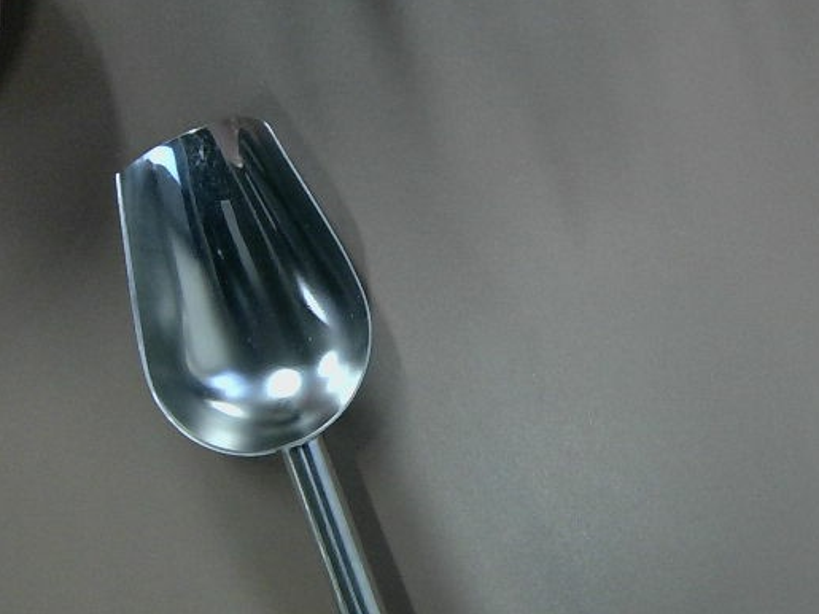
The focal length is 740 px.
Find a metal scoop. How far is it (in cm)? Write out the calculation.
Pixel: (250, 312)
Edges: (166, 415), (362, 376)
Size in the image = √((362 - 166)² + (415 - 376)²) = 200 px
Real size ≈ 8.3 cm
Distance from the camera = focal length · real size / size in the image = 740 · 8.3 / 200 = 30.7 cm
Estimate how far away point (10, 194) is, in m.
0.34
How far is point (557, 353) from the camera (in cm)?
35.5
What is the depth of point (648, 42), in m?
0.34
